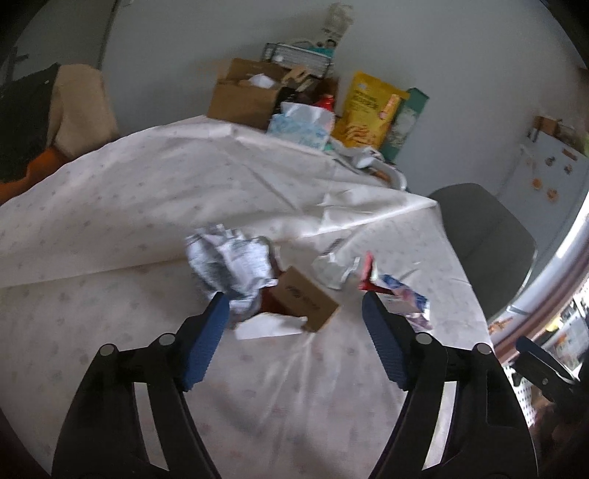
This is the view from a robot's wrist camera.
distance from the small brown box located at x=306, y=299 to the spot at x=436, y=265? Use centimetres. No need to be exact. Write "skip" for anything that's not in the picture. 29
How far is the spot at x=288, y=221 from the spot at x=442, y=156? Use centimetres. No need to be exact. 103
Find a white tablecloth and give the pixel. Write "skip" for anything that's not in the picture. x=122, y=206
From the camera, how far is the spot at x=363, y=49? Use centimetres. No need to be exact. 68
